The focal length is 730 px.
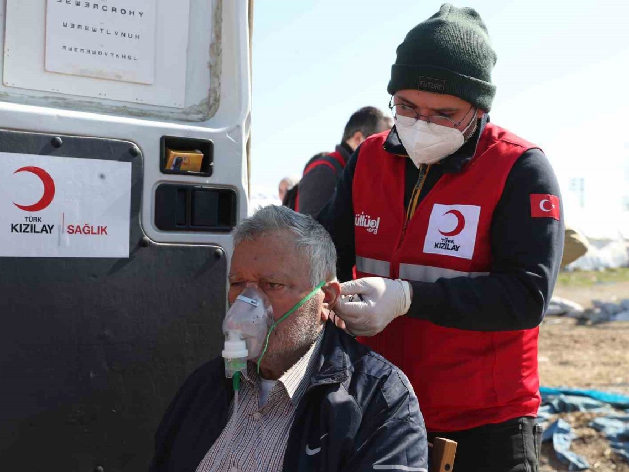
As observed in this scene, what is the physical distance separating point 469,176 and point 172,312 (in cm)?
106

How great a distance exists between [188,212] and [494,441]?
1215 millimetres

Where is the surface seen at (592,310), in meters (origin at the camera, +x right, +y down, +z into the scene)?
(5.03, 1.35, 13.17)

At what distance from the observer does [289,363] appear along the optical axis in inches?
85.1

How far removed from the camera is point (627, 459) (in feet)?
16.7

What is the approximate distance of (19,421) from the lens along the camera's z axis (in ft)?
7.07

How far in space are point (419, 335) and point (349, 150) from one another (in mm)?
2643

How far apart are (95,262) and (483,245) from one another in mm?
1192

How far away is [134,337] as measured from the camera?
235 cm

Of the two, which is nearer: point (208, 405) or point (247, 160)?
point (208, 405)

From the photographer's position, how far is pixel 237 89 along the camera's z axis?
8.39 feet

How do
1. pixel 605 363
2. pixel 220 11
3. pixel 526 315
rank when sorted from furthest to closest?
pixel 605 363, pixel 220 11, pixel 526 315

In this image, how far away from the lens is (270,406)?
207cm

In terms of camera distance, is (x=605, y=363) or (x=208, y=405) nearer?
(x=208, y=405)

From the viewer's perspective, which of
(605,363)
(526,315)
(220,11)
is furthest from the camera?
(605,363)

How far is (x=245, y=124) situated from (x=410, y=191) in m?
0.64

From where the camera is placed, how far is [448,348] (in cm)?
220

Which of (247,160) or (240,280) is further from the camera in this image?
(247,160)

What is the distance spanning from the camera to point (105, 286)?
7.49 feet

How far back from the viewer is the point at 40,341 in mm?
2176

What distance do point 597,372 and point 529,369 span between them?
6.70 meters

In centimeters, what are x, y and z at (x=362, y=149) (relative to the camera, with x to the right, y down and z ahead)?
(17, -31, 262)

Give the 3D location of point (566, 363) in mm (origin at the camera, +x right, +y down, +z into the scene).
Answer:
(3133, 1580, 9040)
